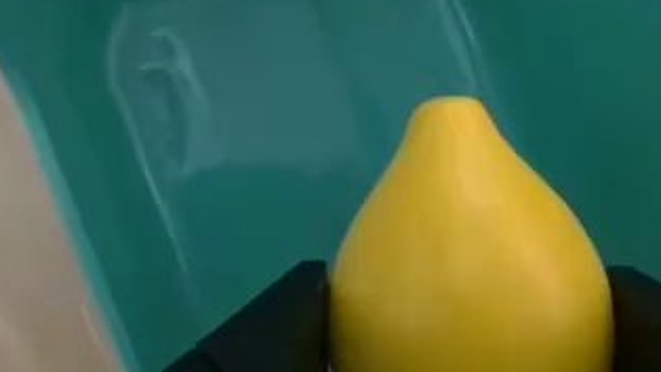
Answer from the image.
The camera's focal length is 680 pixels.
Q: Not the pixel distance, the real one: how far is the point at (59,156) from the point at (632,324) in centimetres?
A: Approx. 9.5 cm
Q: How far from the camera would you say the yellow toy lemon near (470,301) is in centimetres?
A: Approx. 8.9 cm
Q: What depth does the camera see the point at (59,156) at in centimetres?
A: Approx. 12.0 cm
